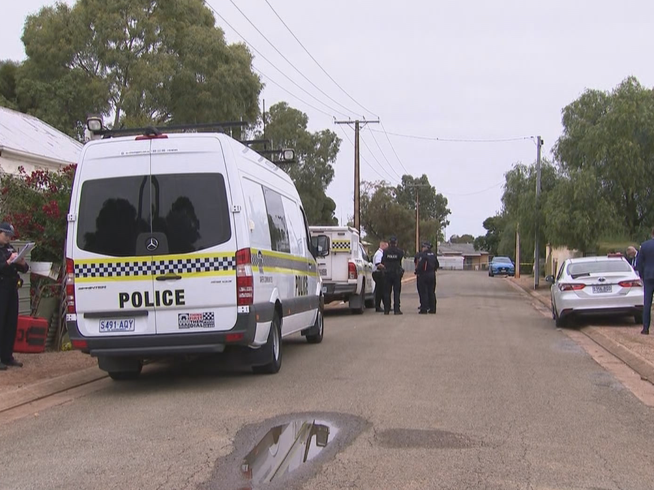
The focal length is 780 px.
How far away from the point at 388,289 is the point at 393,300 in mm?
5029

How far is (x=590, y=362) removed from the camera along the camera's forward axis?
10941 millimetres

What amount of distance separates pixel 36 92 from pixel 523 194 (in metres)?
23.1

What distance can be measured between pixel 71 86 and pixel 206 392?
1114 inches

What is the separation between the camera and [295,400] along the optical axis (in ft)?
25.9

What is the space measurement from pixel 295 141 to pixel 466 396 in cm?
5196

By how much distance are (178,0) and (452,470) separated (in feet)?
104

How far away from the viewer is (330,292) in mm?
19437

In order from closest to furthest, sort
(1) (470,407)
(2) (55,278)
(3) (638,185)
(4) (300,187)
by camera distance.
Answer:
(1) (470,407) < (2) (55,278) < (3) (638,185) < (4) (300,187)

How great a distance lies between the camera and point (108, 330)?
8.34m

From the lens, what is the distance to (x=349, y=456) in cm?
578

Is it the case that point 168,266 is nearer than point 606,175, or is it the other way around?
point 168,266

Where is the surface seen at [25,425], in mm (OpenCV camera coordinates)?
(-2749, 1642, 7108)

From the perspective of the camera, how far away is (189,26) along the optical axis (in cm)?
3361

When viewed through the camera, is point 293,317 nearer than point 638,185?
Yes

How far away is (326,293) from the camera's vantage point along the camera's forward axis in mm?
19439

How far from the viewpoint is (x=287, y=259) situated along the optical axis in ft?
34.7

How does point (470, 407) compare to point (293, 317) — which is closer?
point (470, 407)

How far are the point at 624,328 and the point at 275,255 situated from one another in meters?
8.47

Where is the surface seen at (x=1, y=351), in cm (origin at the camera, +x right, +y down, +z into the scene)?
(-405, 132, 972)

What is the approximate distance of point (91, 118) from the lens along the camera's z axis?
1005 cm

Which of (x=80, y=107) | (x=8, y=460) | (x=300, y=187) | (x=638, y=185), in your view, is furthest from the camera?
(x=300, y=187)

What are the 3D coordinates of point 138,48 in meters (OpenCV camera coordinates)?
(-8.14, -8.46, 33.58)
